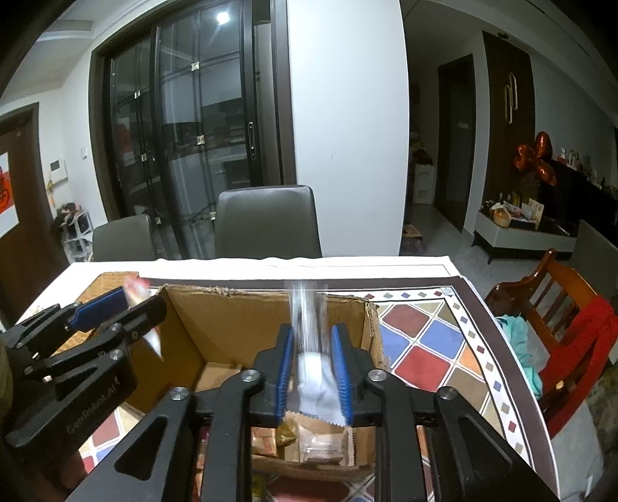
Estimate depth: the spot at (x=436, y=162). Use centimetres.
The spot at (x=436, y=162) sits about 280.2 cm away.
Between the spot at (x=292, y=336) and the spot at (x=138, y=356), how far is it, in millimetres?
197 mm
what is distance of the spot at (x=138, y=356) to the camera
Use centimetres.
18.5 cm from the camera.
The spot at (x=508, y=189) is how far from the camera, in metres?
Around 1.706 m.
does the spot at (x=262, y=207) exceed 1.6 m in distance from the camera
No
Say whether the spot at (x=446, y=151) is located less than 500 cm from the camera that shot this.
Yes
